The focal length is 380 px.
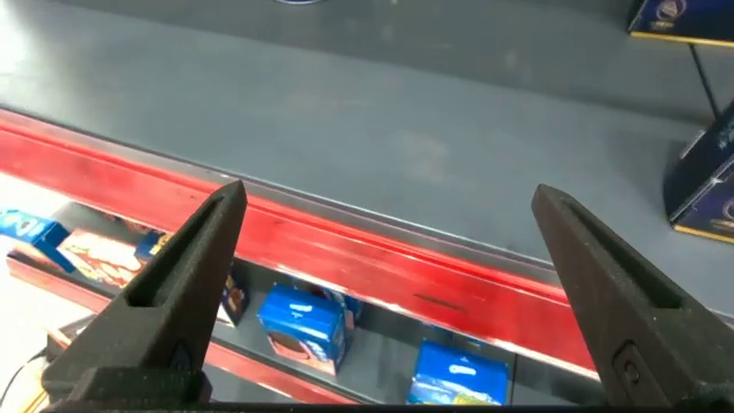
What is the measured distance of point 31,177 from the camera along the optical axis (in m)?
0.239
